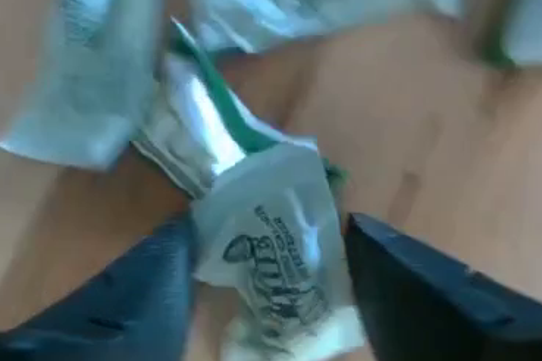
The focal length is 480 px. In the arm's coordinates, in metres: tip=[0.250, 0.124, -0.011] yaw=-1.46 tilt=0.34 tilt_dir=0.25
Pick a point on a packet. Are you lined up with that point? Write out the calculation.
Packet: pixel (87, 101)
Where the gripper would land: (273, 229)
Gap right in the image ≈ -0.041 m
Gap up in the image ≈ 0.029 m
Image right, in the arm's axes = (cos(yaw), sin(yaw)) = (cos(-1.46), sin(-1.46)) = (0.111, -0.994)
Image up, in the arm's axes = (-sin(yaw), cos(yaw)) = (0.994, 0.111)
Move = gap right × image right + gap up × image up = -0.041 × (0.111, -0.994) + 0.029 × (0.994, 0.111) = (0.024, 0.044) m
New position = tip + move = (0.250, 0.124) + (0.024, 0.044) = (0.274, 0.168) m
Distance to move = √(0.024² + 0.044²) = 0.050 m
Lined up (within 0.02 m)? 0.050 ≥ 0.02, so no
